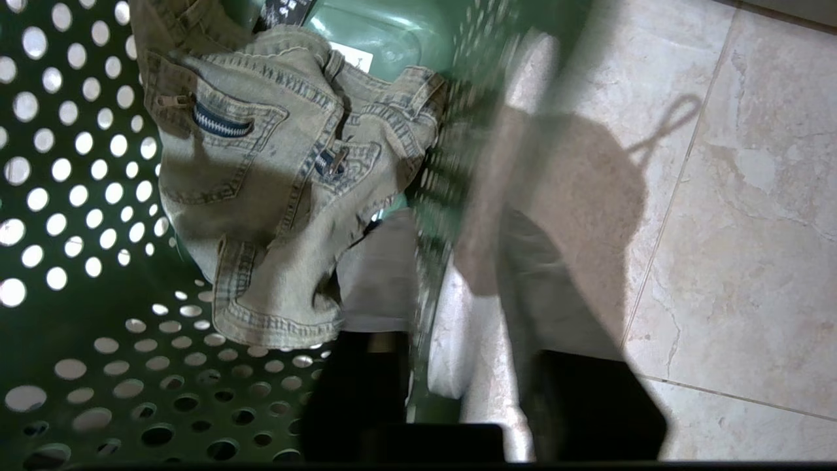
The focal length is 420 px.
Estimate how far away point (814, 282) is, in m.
0.45
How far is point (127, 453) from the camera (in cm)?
21.9
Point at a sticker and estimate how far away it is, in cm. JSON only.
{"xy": [358, 57], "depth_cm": 40.6}
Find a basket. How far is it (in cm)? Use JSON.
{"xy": [132, 388], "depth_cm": 26.2}
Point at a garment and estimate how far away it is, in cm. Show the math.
Position in the image: (297, 138)
Endpoints: (213, 284), (297, 27)
Size in the image = sqrt((297 - 213)**2 + (284 - 27)**2) = 270 px
Physical size ~ 23.6 cm
Depth = focal length * physical size / size in the image = 420 * 23.6 / 270 = 36.7 cm
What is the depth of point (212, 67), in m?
0.32
